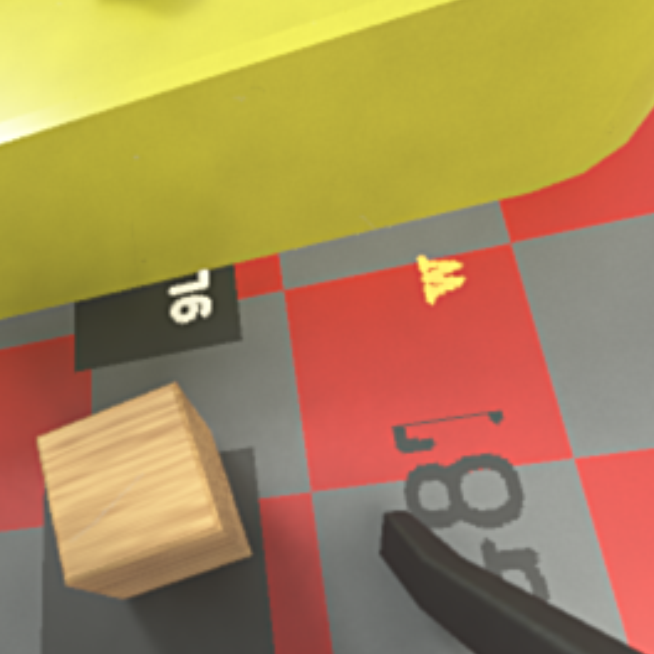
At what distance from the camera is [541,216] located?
176 millimetres

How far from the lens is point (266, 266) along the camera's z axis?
0.579ft

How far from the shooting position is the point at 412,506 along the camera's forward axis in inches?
5.62

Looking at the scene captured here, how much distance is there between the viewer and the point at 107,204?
0.484 ft

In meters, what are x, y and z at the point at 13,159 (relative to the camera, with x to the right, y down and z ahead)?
(-0.067, -0.036, 0.130)

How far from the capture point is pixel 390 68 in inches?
5.37

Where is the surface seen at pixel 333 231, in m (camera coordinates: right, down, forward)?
(0.000, -0.024, 0.176)

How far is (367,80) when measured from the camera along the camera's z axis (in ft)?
0.45

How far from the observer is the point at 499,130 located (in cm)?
15.8

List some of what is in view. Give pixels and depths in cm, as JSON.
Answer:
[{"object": "block", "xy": [139, 496], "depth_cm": 11.4}]

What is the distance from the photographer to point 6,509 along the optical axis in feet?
0.48
